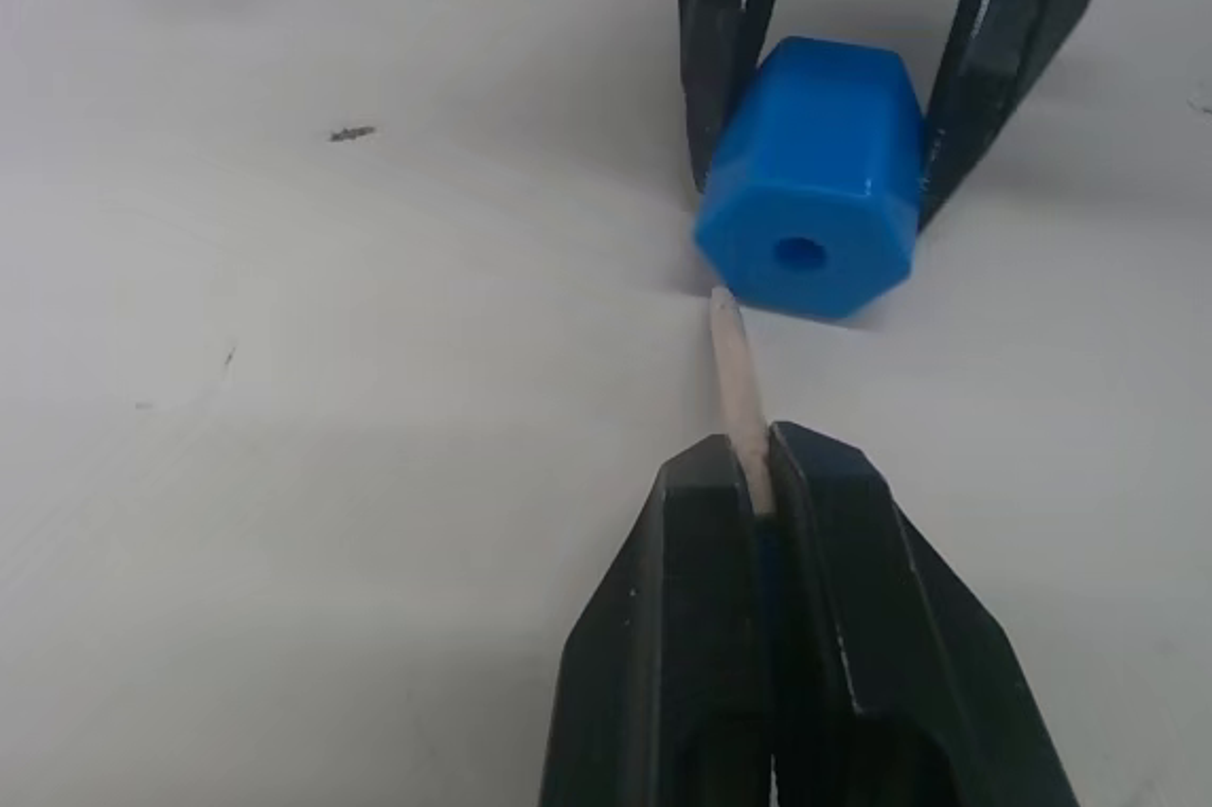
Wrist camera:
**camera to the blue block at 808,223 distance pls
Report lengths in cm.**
~11.0 cm.

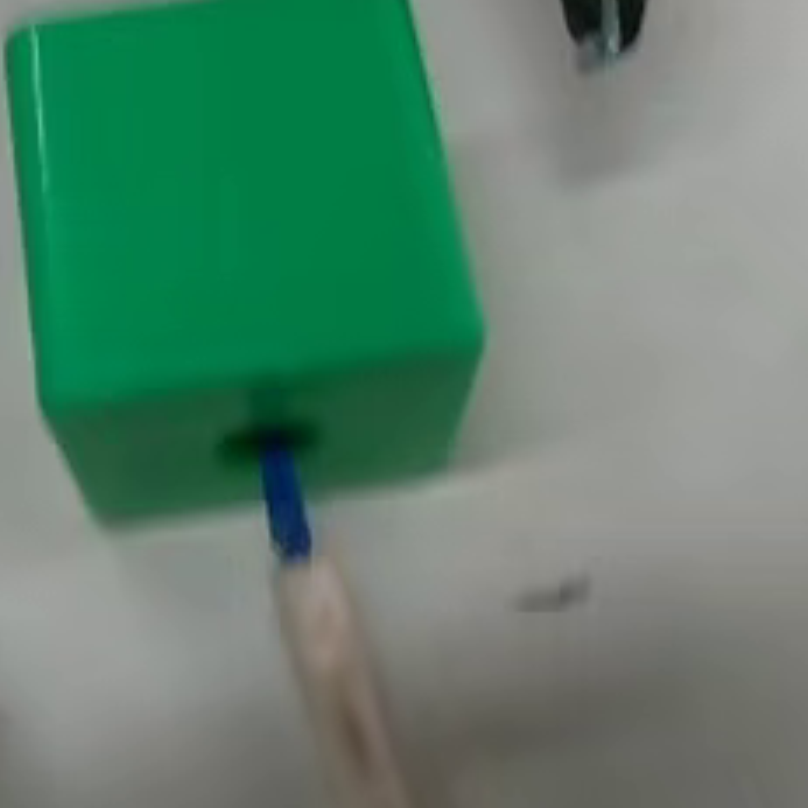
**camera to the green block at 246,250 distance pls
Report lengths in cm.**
~9.0 cm.

